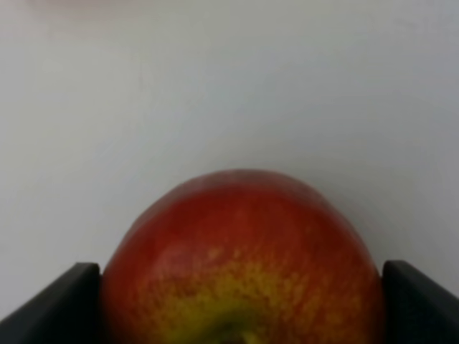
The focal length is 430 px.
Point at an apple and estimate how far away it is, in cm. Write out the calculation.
Location: (239, 264)
Endpoints: (112, 264), (368, 264)
Span in the image = 368 − 112 = 256 px
Actual span ≈ 6.3 cm
Distance from the camera = focal length × actual span ÷ span in the image = 430 × 6.3 ÷ 256 = 10.6 cm
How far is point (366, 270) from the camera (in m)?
0.105
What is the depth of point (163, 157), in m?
0.166
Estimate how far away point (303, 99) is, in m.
0.162
